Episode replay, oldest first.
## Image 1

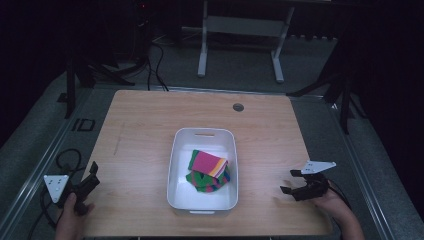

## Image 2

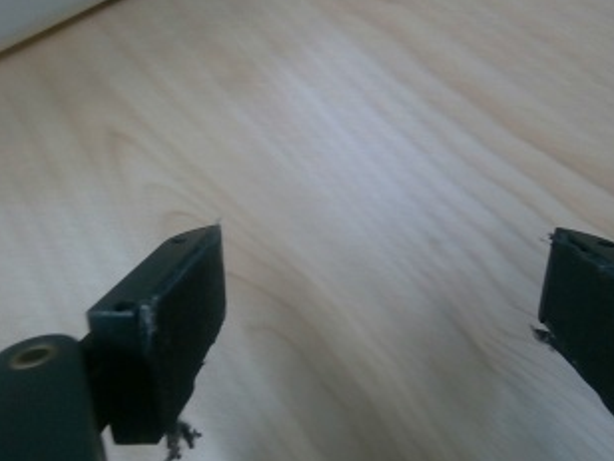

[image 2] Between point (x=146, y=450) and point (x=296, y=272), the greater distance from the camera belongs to point (x=296, y=272).
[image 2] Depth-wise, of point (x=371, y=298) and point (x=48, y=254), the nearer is point (x=371, y=298).
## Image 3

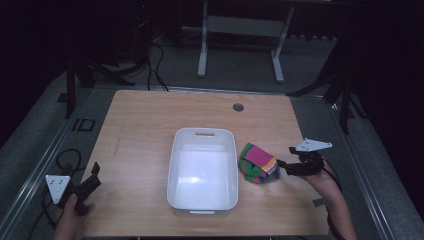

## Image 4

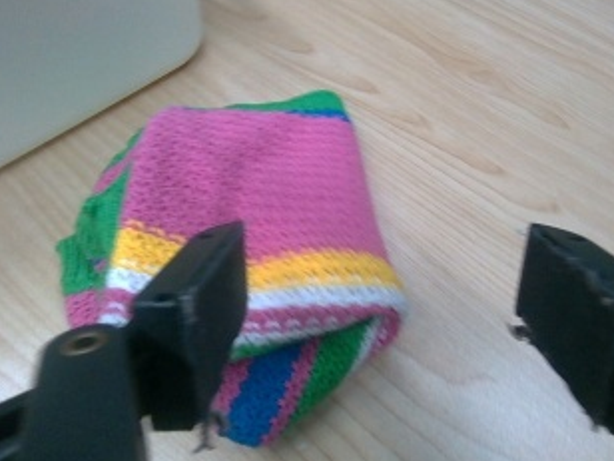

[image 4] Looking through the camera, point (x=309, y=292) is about 0.140 meters away.
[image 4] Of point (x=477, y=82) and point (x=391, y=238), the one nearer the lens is point (x=391, y=238).
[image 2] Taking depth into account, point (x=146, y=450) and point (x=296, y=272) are 0.063 meters apart.
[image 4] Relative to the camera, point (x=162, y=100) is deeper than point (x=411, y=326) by 0.061 meters.
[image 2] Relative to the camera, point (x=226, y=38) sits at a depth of 0.190 meters.
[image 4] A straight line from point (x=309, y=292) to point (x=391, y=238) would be 0.075 meters long.
